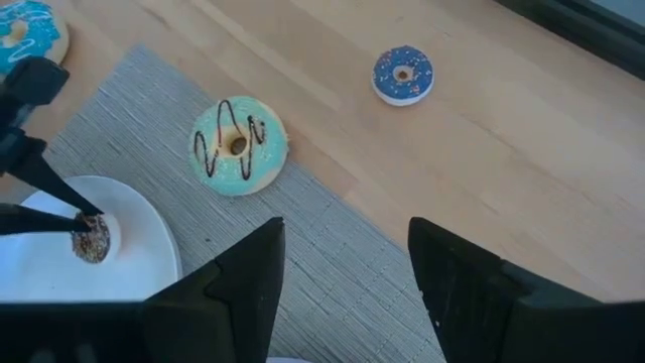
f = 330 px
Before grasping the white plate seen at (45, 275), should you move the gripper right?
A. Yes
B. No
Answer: B. No
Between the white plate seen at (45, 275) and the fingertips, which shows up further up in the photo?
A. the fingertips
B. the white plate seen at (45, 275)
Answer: A. the fingertips
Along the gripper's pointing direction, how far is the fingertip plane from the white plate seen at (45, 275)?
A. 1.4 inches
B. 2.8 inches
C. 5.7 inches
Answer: C. 5.7 inches
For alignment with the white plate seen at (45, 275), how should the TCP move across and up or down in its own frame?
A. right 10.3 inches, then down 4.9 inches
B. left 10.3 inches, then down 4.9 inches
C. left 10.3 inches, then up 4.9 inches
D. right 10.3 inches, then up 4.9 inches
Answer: B. left 10.3 inches, then down 4.9 inches
